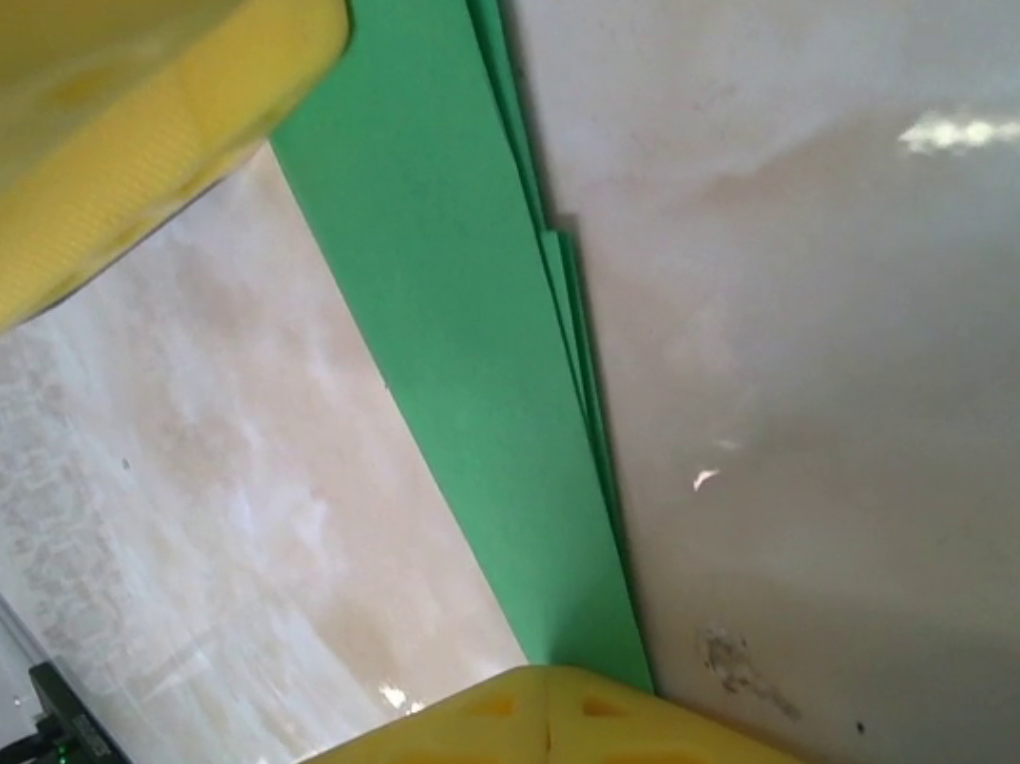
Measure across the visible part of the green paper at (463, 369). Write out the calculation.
Physical size ≈ 7.5 cm
Edges: (353, 19), (555, 662)
Apparent size = √((555 − 353)² + (662 − 19)²) = 674 px
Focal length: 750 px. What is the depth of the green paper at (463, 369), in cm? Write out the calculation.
Distance = focal length × physical size ÷ apparent size = 750 × 7.5 ÷ 674 = 8.3 cm
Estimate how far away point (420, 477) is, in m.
0.100
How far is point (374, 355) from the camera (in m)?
0.097
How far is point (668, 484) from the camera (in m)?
0.071
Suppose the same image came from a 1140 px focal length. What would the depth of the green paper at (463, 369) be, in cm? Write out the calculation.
Distance = focal length × physical size ÷ apparent size = 1140 × 7.5 ÷ 674 = 12.7 cm
